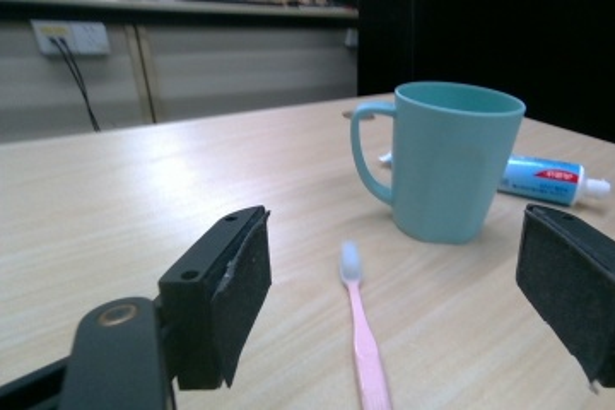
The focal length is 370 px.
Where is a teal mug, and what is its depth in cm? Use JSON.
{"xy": [458, 120], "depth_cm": 21.9}
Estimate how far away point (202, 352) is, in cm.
6.7
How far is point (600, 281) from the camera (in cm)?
7.1
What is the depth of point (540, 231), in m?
0.09
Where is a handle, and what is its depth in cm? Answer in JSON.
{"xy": [381, 108], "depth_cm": 25.3}
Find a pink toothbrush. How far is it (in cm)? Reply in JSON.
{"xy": [373, 380], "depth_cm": 17.0}
